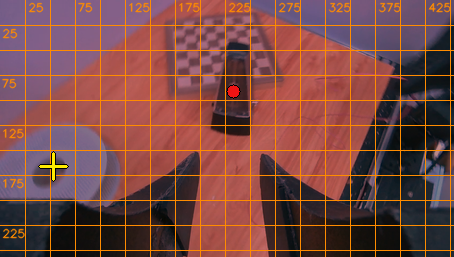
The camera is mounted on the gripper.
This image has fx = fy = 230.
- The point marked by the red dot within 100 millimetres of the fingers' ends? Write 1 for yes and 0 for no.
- 0
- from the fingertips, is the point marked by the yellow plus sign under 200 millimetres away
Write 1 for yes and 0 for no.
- 0
